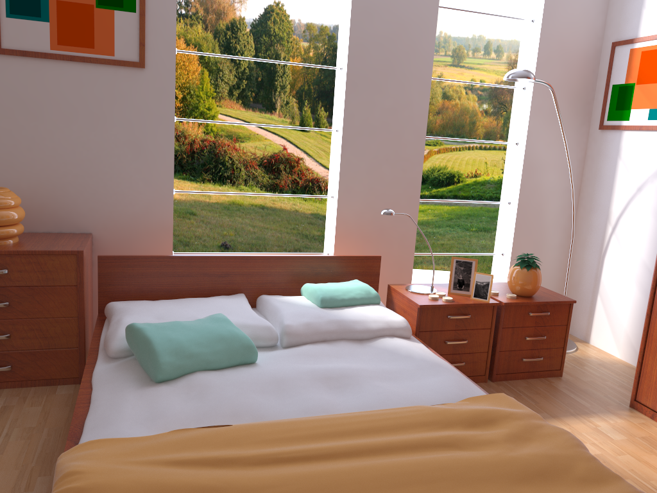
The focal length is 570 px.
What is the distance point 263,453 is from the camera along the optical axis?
150cm

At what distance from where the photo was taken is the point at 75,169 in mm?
2769

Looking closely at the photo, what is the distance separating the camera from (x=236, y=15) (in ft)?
15.8

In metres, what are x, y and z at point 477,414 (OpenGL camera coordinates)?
(0.47, -0.52, -1.78)

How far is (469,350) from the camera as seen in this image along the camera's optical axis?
2837 millimetres

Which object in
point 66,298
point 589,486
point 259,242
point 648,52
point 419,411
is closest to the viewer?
point 589,486

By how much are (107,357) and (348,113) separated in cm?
178

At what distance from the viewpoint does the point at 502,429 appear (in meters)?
1.72

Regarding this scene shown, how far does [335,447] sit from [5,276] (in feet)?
5.48

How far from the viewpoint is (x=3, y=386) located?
248cm

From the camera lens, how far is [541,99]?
347 centimetres

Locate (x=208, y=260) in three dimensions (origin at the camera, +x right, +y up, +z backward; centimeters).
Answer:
(-59, -7, -280)

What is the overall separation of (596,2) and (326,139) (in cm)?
247

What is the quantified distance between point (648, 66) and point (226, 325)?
2.73 meters

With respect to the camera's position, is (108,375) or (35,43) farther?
(35,43)

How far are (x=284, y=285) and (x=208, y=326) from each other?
0.80 metres

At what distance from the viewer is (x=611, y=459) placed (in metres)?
2.25

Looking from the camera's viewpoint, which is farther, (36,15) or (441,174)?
(441,174)

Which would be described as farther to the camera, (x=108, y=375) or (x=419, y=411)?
(x=108, y=375)

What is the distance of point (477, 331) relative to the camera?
283cm

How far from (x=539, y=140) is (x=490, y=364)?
1.48 metres

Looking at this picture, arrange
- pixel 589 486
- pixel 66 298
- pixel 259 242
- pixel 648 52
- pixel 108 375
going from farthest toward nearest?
pixel 259 242, pixel 648 52, pixel 66 298, pixel 108 375, pixel 589 486

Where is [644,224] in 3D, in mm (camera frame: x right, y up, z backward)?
(1788, 125, -3219)
